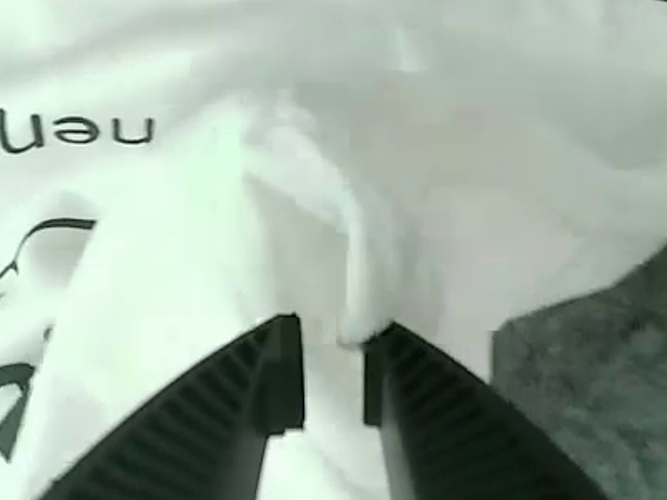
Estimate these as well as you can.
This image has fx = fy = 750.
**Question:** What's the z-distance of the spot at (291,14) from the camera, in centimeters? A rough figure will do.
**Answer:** roughly 16 centimeters

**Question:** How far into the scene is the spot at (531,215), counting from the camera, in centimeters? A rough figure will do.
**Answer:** roughly 16 centimeters

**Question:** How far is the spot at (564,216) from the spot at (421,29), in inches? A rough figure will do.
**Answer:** roughly 2 inches

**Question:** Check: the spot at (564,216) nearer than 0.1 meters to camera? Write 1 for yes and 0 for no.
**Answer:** 0

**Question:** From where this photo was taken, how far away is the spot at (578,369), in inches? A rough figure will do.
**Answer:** roughly 7 inches

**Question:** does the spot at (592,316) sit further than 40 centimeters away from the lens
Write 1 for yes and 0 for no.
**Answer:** 0

